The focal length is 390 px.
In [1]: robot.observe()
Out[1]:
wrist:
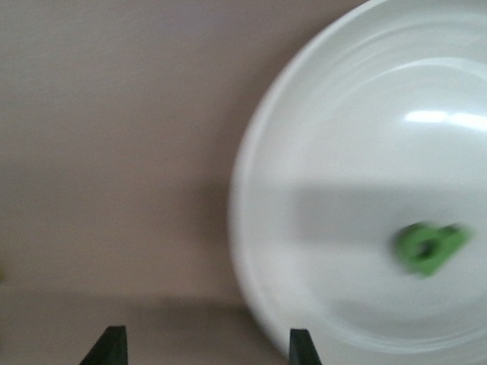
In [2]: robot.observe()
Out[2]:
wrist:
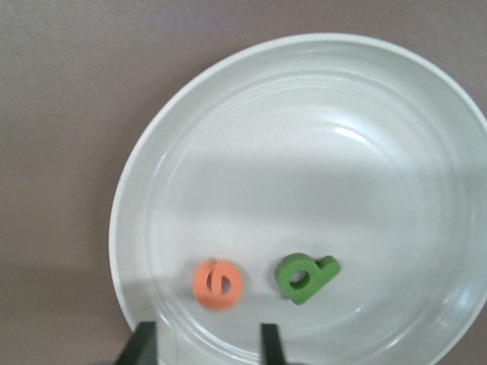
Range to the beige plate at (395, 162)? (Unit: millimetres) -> 205 mm
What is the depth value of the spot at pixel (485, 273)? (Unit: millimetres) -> 204 mm
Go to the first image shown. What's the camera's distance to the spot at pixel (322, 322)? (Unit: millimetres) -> 199 mm
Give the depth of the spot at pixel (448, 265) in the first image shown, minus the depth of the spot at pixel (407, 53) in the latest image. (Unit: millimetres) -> 28 mm
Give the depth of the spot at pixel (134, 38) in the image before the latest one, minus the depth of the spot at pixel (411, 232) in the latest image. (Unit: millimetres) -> -29 mm
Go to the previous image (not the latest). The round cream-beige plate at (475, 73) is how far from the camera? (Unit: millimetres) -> 187 mm
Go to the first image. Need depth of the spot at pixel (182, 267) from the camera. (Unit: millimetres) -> 201 mm
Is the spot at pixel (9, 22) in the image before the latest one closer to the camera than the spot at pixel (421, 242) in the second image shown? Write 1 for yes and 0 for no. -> 1
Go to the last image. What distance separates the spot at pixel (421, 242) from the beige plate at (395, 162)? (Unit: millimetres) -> 48 mm
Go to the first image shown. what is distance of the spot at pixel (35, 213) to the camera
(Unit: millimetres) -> 194 mm
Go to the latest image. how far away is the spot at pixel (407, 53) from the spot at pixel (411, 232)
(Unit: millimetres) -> 95 mm
